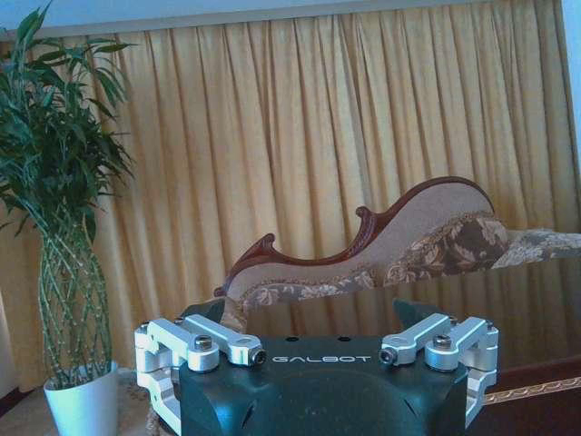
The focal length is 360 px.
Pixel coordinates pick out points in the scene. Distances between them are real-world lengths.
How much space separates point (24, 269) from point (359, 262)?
2.18m

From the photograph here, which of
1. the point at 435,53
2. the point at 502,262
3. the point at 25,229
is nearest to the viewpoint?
the point at 502,262

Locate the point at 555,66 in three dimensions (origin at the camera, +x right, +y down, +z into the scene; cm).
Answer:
(202.1, -119.9, 272.4)

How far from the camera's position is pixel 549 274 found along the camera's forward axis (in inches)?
30.34

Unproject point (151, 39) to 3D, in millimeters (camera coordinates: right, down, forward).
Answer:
(-956, -1247, 2414)

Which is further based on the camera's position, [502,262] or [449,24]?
[449,24]

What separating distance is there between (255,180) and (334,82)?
2.955 feet

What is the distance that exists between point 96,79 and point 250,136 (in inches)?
42.47

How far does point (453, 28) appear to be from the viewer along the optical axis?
8.747ft

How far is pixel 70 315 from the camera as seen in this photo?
1.81 metres

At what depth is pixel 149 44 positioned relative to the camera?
241.3cm

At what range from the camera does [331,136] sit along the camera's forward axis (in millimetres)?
2561

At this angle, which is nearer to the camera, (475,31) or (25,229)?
(25,229)

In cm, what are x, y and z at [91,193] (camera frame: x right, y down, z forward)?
(-94.6, -14.1, 167.8)

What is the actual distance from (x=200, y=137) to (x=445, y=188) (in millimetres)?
1628

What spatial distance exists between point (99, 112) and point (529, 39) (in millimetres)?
3213

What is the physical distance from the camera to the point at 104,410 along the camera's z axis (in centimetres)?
175.9

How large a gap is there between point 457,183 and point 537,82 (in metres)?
1.42

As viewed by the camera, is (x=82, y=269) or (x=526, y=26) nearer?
(x=82, y=269)

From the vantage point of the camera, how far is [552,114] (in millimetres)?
2743

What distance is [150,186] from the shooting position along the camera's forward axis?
8.001 feet

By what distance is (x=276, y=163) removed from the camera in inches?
99.87

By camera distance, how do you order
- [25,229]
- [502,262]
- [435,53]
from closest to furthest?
[502,262], [25,229], [435,53]
